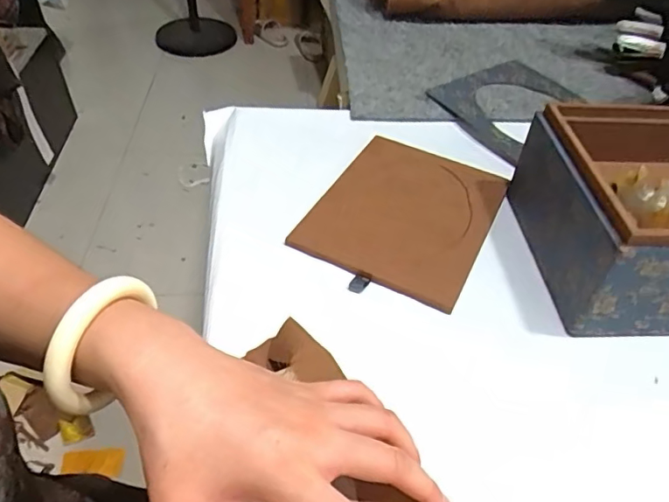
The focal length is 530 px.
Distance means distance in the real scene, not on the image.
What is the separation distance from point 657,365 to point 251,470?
311mm

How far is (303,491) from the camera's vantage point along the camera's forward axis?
242mm

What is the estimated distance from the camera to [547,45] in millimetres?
766

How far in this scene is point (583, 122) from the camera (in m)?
0.480

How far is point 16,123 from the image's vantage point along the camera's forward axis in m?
1.315

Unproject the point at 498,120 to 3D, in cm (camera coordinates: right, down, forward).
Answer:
(19.3, -15.3, 61.6)

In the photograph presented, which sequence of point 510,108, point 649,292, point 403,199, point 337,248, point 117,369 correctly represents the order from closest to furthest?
point 117,369 → point 649,292 → point 337,248 → point 403,199 → point 510,108

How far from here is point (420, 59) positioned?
0.689 metres

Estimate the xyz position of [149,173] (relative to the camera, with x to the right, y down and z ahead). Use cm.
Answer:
(-63.1, -26.5, 181.2)

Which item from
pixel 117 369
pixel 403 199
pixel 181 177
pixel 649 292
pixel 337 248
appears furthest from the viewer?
pixel 181 177

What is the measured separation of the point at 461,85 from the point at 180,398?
1.737ft

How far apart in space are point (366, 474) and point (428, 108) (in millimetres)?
462

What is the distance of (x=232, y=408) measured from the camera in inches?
10.35

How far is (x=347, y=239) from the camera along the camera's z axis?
45.9cm

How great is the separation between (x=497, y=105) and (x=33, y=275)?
1.670ft

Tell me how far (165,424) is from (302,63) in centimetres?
239.7

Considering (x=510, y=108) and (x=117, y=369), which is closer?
(x=117, y=369)

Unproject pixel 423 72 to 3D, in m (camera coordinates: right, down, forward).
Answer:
(0.112, -0.225, 0.663)

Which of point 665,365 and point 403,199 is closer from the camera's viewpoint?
point 665,365

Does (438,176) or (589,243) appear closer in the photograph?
(589,243)

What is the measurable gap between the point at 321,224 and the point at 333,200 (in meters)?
0.039

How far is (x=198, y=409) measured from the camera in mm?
258

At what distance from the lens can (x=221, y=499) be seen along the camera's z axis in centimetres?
25.1
